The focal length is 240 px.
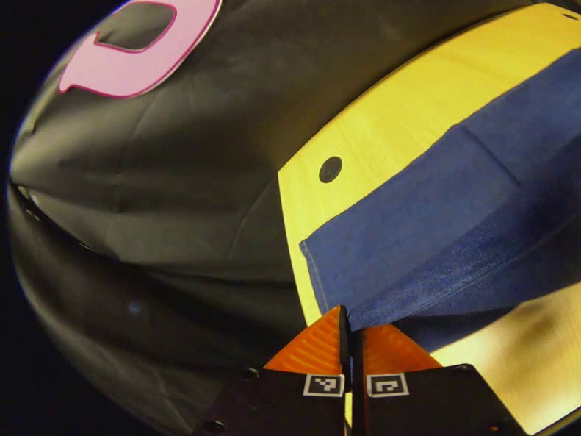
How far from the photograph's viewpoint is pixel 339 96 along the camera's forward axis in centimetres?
47.4

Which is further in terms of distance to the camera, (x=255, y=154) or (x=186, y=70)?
(x=255, y=154)

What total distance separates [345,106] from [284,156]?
211 mm

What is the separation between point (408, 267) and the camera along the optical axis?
0.24 meters

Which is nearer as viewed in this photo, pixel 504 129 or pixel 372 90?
pixel 504 129

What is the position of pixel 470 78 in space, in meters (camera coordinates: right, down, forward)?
(0.281, -0.277, 0.241)

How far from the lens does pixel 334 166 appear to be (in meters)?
0.44

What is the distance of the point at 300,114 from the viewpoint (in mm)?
501

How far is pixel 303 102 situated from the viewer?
47.6 cm

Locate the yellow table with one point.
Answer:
(398, 108)

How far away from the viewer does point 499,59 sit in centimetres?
19.4

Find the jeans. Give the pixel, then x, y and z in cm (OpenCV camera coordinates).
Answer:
(471,218), at (19.2, 0.1, 19.8)

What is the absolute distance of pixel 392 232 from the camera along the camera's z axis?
0.922ft

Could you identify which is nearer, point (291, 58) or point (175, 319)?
point (291, 58)

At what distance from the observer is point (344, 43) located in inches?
13.74

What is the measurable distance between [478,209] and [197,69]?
21.00 inches

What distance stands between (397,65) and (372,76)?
0.07 metres

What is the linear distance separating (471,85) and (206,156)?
1.881 ft

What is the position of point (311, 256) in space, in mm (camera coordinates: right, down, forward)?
(34, 74, 396)
